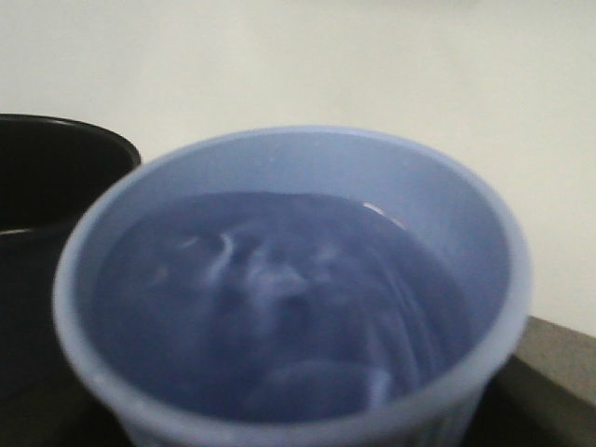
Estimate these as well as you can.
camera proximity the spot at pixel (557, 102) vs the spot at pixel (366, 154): The spot at pixel (366, 154)
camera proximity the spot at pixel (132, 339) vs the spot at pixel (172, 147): The spot at pixel (132, 339)
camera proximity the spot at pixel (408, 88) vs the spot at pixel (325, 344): The spot at pixel (325, 344)
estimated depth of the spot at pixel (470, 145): 38.6 cm
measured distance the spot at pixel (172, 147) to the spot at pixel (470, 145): 32.4 cm
